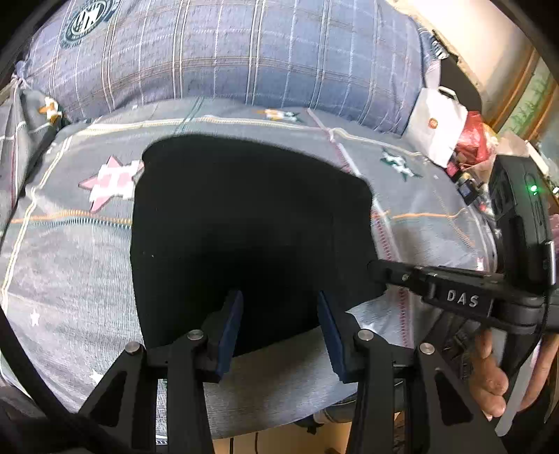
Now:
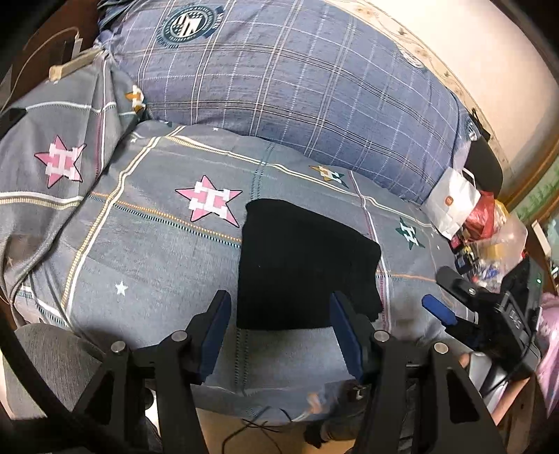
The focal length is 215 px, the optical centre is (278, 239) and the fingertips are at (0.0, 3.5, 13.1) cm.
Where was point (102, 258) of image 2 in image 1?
[18, 289]
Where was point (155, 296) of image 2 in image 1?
[62, 320]
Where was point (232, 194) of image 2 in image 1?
[141, 165]
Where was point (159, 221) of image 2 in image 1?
[63, 224]
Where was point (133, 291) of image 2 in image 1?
[44, 318]
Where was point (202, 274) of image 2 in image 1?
[105, 277]
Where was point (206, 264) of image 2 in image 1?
[109, 263]
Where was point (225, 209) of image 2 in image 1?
[130, 185]
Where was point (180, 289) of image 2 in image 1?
[84, 304]
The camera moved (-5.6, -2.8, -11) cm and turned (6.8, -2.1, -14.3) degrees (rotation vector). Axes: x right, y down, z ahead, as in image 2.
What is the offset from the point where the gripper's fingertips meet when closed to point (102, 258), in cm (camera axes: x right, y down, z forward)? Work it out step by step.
In image 1: (18, 289)
Lens distortion: too large to triangulate
Depth ≈ 20.4 cm
Right of the camera ≈ -22.4 cm
Down from the camera ≈ 2.3 cm
From the fingertips = (right, down, depth) - fingertips = (-22.4, 2.3, 20.4) - (0.0, 3.5, 13.1) = (-22.4, -1.2, 7.3) cm
Between the fingers? no
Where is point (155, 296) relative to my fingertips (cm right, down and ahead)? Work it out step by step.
In image 1: (62, 320)
Lens distortion: too large to triangulate
Depth ≈ 21.0 cm
Right of the camera ≈ -14.0 cm
Down from the camera ≈ 6.5 cm
From the fingertips = (right, down, depth) - fingertips = (-14.0, 6.5, 21.0) - (0.0, 3.5, 13.1) = (-14.0, 3.0, 7.9) cm
Between the fingers? no
